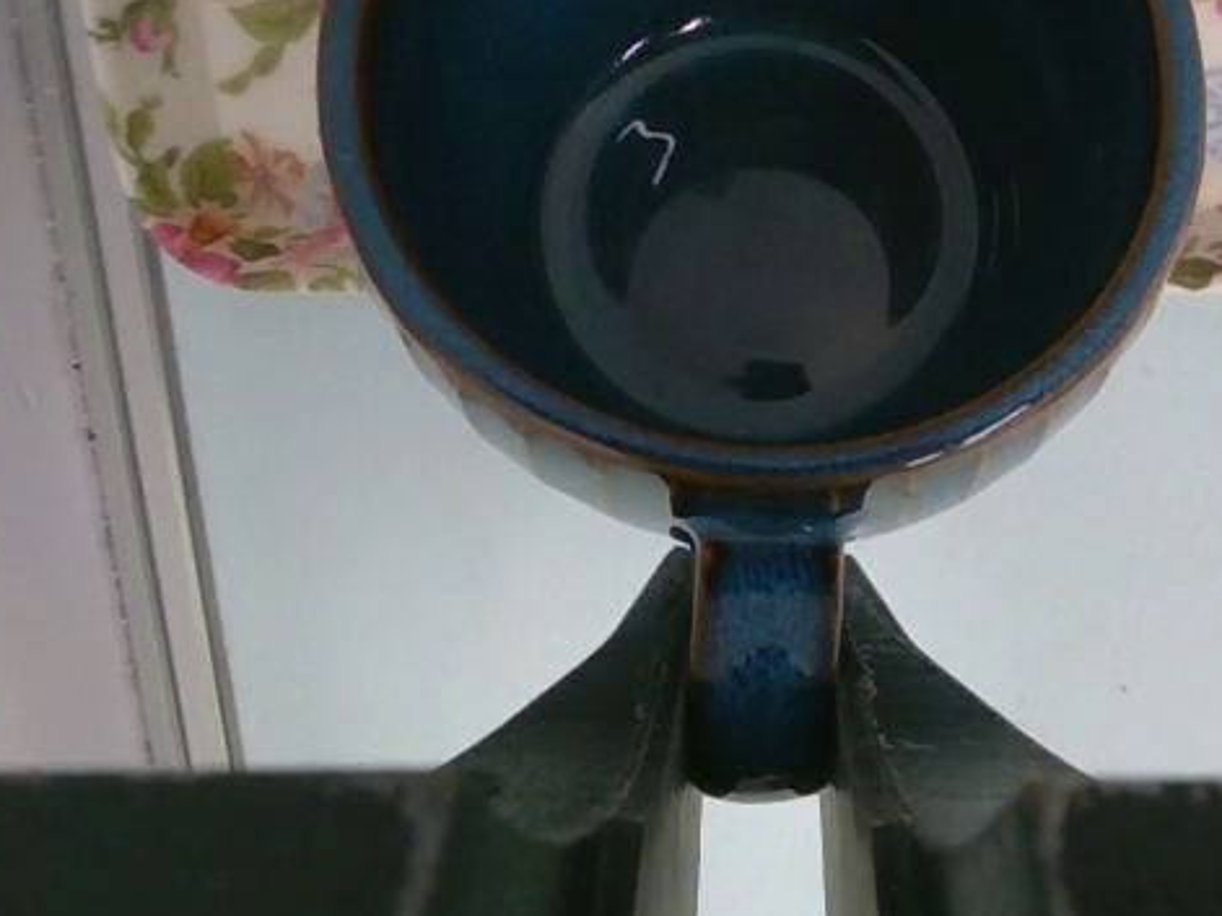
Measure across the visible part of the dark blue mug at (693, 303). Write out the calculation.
True size ≈ 6.6 cm
Opposite edges: (387, 303), (1150, 303)
Size in pixels = 1150 - 387 = 763 px
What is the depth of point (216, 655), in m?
0.24
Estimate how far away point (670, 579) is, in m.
0.13
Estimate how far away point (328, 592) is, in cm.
22.5
